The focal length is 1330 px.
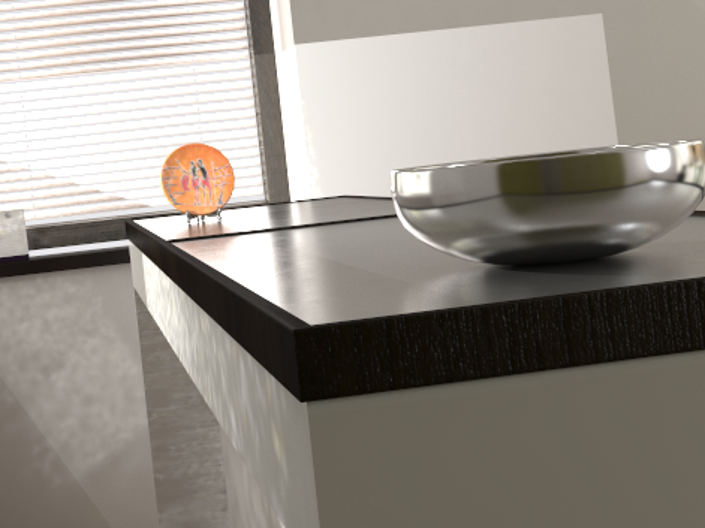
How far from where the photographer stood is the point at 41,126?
15.0ft

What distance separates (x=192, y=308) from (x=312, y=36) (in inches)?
106

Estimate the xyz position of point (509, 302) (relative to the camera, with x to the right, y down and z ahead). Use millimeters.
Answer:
(116, 28, 1003)

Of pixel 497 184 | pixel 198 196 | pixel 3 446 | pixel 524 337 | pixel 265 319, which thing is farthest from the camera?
pixel 3 446

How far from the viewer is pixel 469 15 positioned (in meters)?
4.56

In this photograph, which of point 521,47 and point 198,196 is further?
point 521,47

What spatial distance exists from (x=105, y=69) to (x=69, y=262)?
2.36ft

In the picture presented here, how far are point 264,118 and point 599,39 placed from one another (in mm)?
1203

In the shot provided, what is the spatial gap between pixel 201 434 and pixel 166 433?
10 centimetres

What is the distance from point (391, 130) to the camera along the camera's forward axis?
14.8ft

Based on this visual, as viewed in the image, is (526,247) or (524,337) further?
(526,247)

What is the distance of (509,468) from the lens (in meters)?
1.01

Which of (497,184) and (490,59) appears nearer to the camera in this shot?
(497,184)

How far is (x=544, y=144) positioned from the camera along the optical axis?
4638 millimetres

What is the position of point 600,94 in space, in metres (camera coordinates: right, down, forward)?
(0.86, -0.59, 4.67)

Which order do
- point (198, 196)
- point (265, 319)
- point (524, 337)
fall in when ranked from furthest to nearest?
point (198, 196)
point (265, 319)
point (524, 337)

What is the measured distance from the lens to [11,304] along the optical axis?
4395 mm

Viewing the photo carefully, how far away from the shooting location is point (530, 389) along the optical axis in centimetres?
101

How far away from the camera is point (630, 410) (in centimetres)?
103

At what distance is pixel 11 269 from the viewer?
14.2 ft

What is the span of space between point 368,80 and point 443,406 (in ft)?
11.7

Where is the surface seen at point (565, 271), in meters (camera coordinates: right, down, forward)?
(0.19, 0.01, 1.23)

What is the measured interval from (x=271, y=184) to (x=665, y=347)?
12.3 feet
